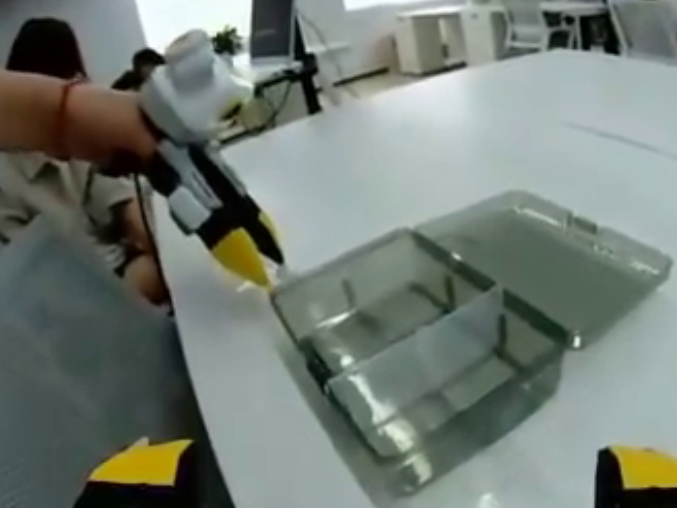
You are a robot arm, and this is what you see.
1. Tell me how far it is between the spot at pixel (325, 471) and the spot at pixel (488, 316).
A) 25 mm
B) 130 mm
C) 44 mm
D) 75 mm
B) 130 mm
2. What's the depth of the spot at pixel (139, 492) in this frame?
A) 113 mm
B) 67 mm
A) 113 mm
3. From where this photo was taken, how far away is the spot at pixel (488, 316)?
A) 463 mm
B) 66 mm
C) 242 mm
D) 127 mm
C) 242 mm
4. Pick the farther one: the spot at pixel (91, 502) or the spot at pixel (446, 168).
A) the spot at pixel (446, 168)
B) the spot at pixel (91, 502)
A) the spot at pixel (446, 168)
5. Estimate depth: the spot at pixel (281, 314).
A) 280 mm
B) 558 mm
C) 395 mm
A) 280 mm
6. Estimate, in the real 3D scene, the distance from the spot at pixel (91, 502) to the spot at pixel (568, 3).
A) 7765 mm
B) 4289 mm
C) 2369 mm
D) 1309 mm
B) 4289 mm
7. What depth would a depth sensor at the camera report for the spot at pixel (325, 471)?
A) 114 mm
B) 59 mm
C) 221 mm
C) 221 mm
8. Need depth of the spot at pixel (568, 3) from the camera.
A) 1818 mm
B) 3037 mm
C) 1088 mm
B) 3037 mm
